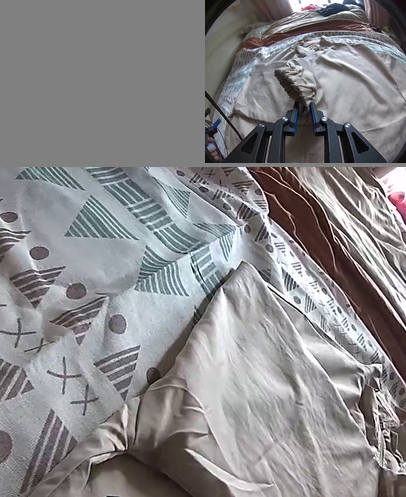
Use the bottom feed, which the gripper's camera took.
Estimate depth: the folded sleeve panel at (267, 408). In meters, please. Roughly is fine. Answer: 0.30 m
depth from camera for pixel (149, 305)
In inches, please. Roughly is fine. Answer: 10 in
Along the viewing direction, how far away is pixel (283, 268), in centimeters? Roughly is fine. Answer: 51 cm
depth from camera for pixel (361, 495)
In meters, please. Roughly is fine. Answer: 0.33 m
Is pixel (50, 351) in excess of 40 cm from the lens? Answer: No
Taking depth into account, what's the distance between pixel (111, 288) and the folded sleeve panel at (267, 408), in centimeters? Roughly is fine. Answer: 17 cm
